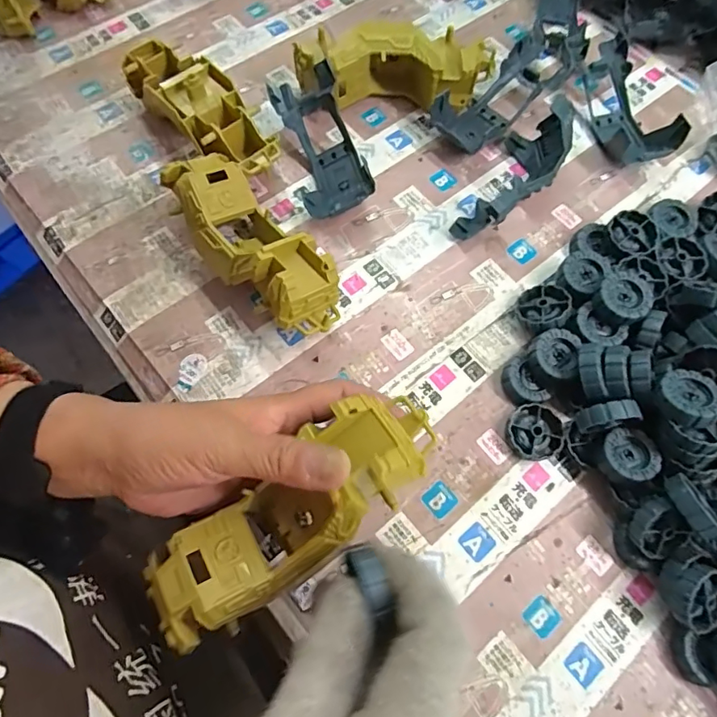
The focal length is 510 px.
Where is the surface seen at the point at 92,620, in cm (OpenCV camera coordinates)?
(-14.8, 14.6, 28.3)

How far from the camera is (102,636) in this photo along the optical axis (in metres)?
0.281

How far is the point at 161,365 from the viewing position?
0.382 metres

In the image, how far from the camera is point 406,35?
0.438 m

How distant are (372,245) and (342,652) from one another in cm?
30.1

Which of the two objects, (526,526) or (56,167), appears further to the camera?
(56,167)

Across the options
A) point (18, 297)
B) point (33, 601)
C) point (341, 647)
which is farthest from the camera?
point (18, 297)

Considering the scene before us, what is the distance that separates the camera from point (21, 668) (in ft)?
0.770

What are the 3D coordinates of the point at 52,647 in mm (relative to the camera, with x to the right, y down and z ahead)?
(-152, 144, 252)

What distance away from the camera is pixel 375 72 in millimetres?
493

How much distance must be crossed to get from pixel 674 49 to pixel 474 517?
0.522 meters

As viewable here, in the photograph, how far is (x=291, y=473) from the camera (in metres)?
0.239

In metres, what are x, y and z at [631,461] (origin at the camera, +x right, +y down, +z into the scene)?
(0.183, 0.069, 0.341)

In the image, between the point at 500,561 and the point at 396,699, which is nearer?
the point at 396,699

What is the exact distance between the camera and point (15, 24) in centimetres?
49.3

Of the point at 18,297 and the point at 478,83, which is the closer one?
the point at 478,83

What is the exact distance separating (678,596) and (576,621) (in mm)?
62

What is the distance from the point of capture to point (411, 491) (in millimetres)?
350

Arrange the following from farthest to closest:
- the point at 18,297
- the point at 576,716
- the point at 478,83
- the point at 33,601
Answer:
the point at 18,297
the point at 478,83
the point at 576,716
the point at 33,601

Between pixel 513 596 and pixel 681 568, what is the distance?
10.3cm

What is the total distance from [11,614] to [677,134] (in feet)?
1.884

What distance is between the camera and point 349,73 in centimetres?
44.7

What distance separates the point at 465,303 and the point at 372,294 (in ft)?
0.242
